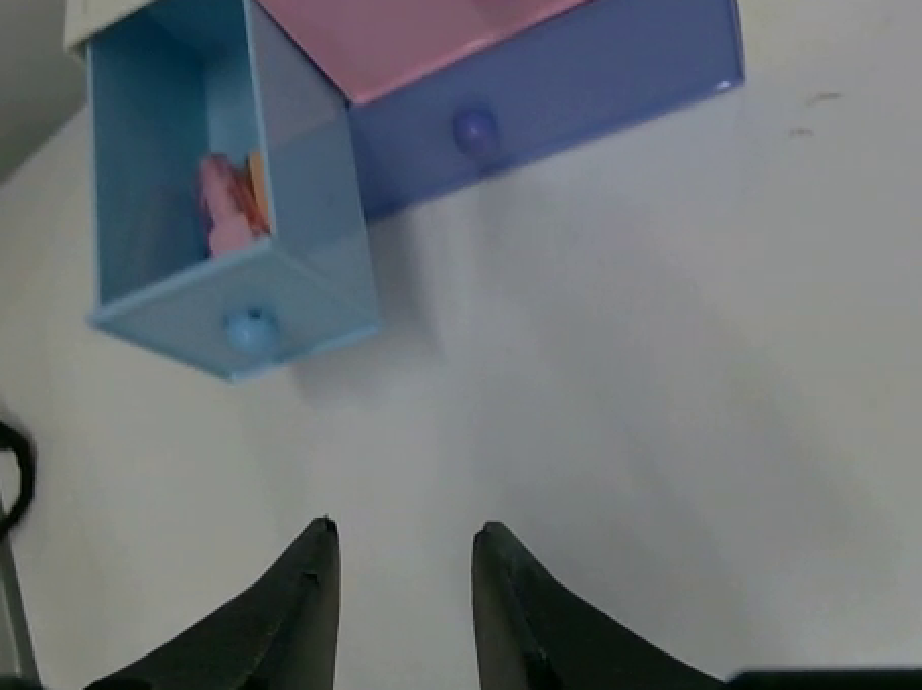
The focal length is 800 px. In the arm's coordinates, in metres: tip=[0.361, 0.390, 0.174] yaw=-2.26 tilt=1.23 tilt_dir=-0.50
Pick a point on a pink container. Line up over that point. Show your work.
Pink container: at (386, 5)
Spot straight below the gripper: (625, 614)
Error right in the image ≈ -0.041 m
Error up in the image ≈ 0.205 m
Image right, in the arm's axes = (cos(yaw), sin(yaw)) = (cos(-2.26), sin(-2.26)) = (-0.636, -0.772)
Image up, in the arm's axes = (-sin(yaw), cos(yaw)) = (0.772, -0.636)
Move = error right × image right + error up × image up = -0.041 × (-0.636, -0.772) + 0.205 × (0.772, -0.636) = (0.184, -0.099) m
Target = tip + move = (0.361, 0.390) + (0.184, -0.099) = (0.545, 0.291) m
Length of the move = √(0.184² + (-0.099)²) = 0.209 m
Lined up to begin with (within 0.02 m)? 0.209 ≥ 0.02, so no
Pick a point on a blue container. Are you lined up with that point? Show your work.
Blue container: at (195, 76)
Spot straight below the gripper: (625, 614)
Error right in the image ≈ -0.140 m
Error up in the image ≈ 0.224 m
Image right, in the arm's axes = (cos(yaw), sin(yaw)) = (cos(-2.26), sin(-2.26)) = (-0.636, -0.772)
Image up, in the arm's axes = (-sin(yaw), cos(yaw)) = (0.772, -0.636)
Move = error right × image right + error up × image up = -0.140 × (-0.636, -0.772) + 0.224 × (0.772, -0.636) = (0.262, -0.034) m
Target = tip + move = (0.361, 0.390) + (0.262, -0.034) = (0.623, 0.356) m
Length of the move = √(0.262² + (-0.034)²) = 0.264 m
Lined up (within 0.02 m)? 0.264 ≥ 0.02, so no
